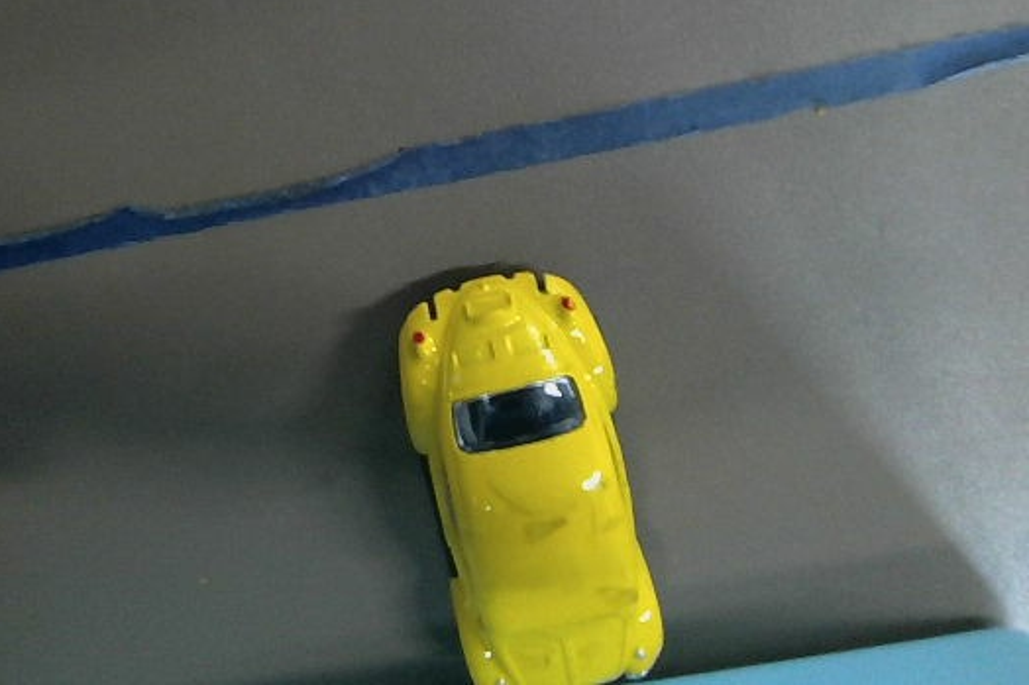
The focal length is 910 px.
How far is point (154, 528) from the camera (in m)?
0.22
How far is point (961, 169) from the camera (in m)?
0.21
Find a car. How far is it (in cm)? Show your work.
Pixel: (507, 371)
Opposite edges: (437, 500), (624, 465)
Span in the image = √((624 - 437)² + (500 - 465)²) = 190 px
True span ≈ 4.0 cm
Distance = focal length × true span / span in the image = 910 × 4.0 / 190 = 19.2 cm
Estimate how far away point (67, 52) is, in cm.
19.2
